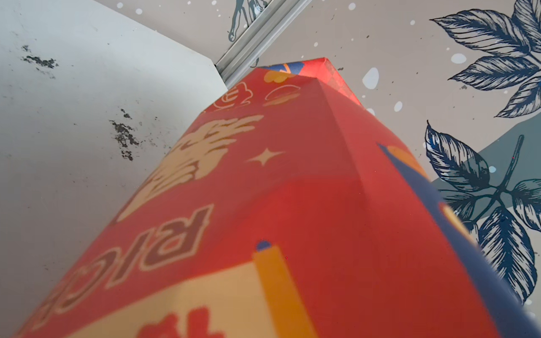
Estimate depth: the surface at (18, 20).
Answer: The surface at (18, 20) sits about 11.8 in away.
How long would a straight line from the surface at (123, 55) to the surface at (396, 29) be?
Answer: They're about 16.9 in apart.
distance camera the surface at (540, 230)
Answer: About 15.2 in from the camera.
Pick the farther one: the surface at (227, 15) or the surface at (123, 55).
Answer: That would be the surface at (227, 15).
